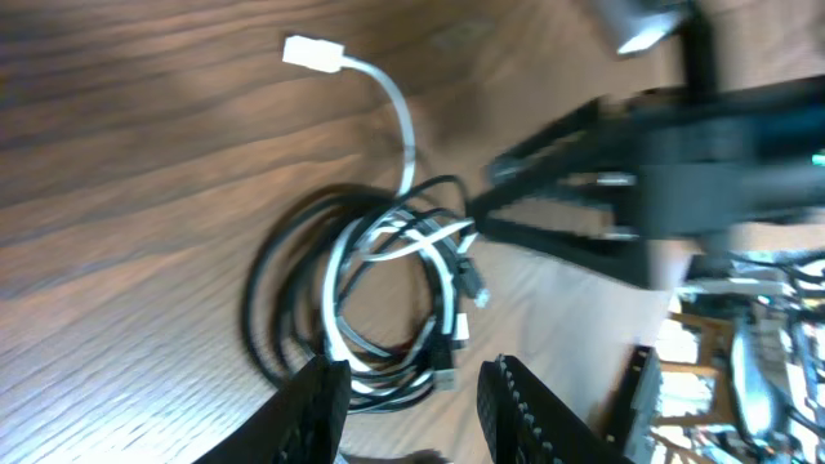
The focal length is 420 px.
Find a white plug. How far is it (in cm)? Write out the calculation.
Position in the image: (316, 53)
Edges: (284, 47), (342, 60)
Apparent span = sqrt((342 - 284)**2 + (60 - 47)**2) = 59 px
Real span ~ 3.3 cm
Distance from the camera = focal length * real span / apparent span = 420 * 3.3 / 59 = 23.5 cm
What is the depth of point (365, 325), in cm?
23.9
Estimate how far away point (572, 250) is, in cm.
17.4
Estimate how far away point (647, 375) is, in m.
0.512
